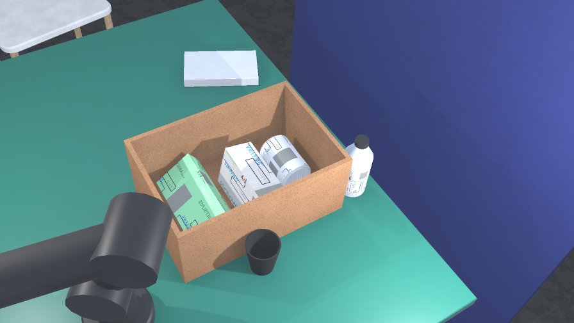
The distance between the lens and the bottle near x=359, y=165 is 4.0 feet.
Straight-line distance, the can near x=284, y=159 to the box near x=245, y=174: 0.4 feet.
Between the spot at x=469, y=213 and the can near x=284, y=159, the more distant from the lens is the spot at x=469, y=213.
The estimated depth of the box near x=245, y=174 from the camera is 3.8 feet.
Checking the spot at x=213, y=55 against the cup near x=262, y=249, the one with less depth is the cup near x=262, y=249.
The direct distance between the cup near x=262, y=249 and the bottle near x=359, y=165 works out to 0.9 feet.
As for the spot at x=502, y=137 and the spot at x=161, y=267, the farther away is the spot at x=502, y=137.
